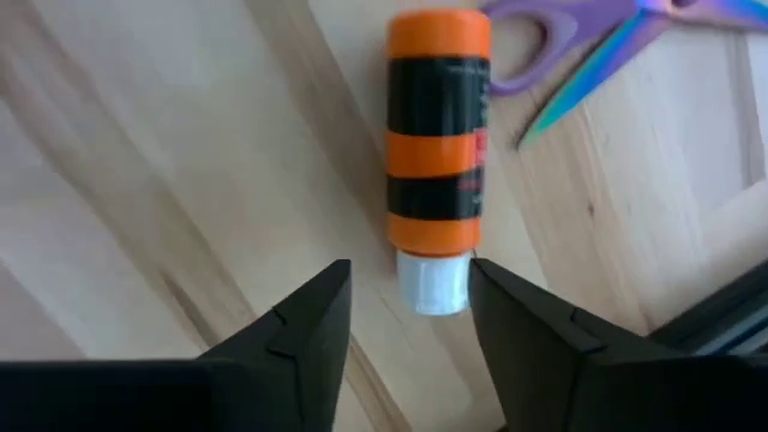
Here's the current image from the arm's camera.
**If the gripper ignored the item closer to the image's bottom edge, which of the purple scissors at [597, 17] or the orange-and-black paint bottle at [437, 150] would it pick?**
the purple scissors

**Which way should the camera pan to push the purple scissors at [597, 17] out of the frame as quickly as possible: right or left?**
left

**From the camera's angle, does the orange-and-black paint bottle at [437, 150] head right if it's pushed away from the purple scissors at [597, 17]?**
no

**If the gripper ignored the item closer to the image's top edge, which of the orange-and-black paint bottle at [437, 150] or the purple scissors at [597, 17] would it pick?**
the orange-and-black paint bottle

